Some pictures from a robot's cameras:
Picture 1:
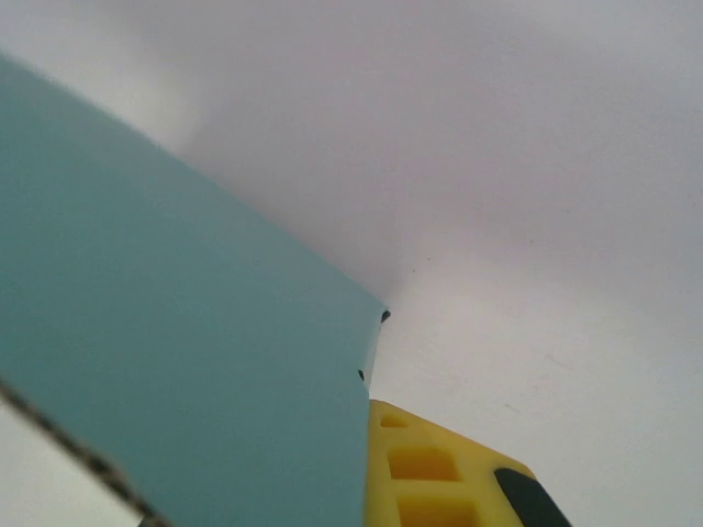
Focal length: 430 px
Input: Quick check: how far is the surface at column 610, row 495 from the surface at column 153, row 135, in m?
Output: 0.309 m
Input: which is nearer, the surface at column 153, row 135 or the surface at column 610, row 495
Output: the surface at column 610, row 495
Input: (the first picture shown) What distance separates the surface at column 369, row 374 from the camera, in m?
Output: 0.216 m
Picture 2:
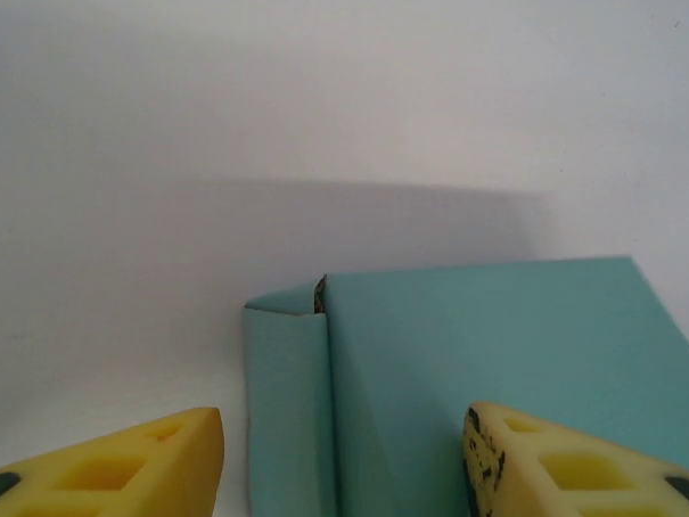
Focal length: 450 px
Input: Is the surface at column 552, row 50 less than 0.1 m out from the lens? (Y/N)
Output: N
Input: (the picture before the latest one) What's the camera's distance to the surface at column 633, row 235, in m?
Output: 0.221 m
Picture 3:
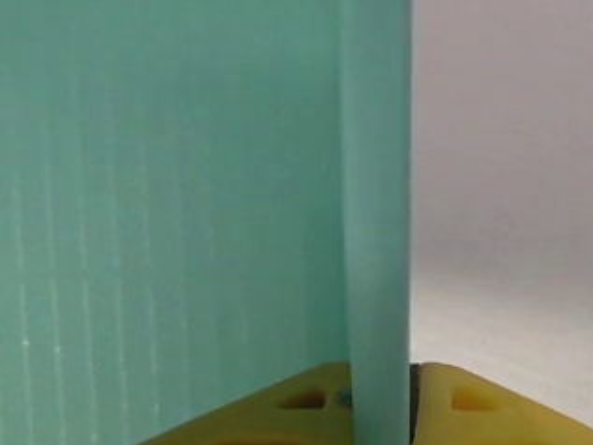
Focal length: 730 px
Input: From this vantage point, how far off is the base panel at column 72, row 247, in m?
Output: 0.136 m
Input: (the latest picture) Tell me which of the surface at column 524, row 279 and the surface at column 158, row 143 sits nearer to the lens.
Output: the surface at column 158, row 143
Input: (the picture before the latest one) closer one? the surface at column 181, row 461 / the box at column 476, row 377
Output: the surface at column 181, row 461
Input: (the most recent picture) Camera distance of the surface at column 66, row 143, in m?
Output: 0.136 m
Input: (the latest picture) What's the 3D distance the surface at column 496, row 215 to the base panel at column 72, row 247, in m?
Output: 0.114 m
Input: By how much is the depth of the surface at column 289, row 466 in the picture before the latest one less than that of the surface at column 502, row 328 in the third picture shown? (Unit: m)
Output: 0.089 m
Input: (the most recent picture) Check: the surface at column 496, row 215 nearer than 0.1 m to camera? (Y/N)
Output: N
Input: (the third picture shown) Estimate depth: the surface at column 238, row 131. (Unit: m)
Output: 0.132 m
